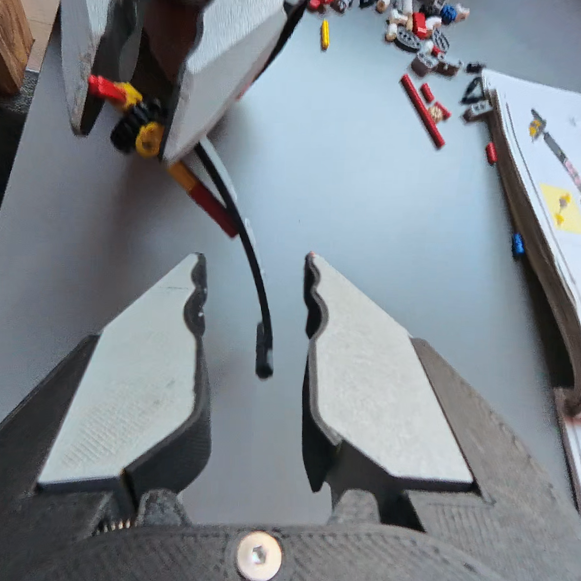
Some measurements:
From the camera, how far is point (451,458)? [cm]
6.9 centimetres
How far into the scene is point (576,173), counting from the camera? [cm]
31.5 centimetres
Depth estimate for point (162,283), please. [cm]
11.1 centimetres
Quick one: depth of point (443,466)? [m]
0.067 metres
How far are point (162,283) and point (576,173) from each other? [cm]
33.8 centimetres
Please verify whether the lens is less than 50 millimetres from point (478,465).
No
